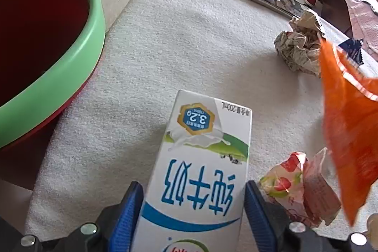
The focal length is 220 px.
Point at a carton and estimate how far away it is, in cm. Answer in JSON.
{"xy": [195, 185], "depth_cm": 11.1}
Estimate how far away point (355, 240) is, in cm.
6.0
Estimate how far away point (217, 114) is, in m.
0.134
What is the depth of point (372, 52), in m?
0.464
